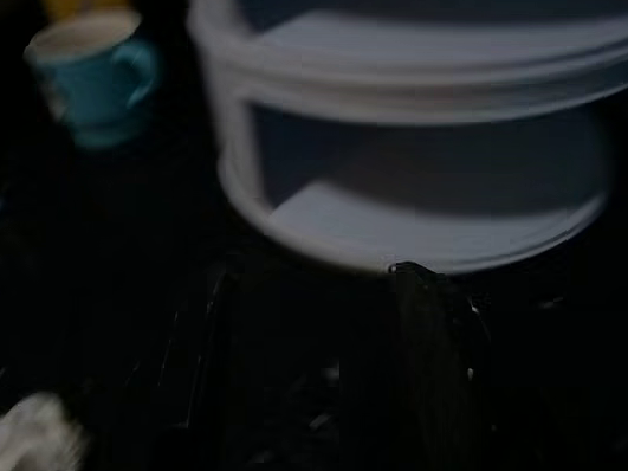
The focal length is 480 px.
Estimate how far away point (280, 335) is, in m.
0.232
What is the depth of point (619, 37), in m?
0.173
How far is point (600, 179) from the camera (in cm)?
25.9
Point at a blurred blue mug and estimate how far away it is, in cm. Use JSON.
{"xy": [97, 69], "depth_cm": 34.9}
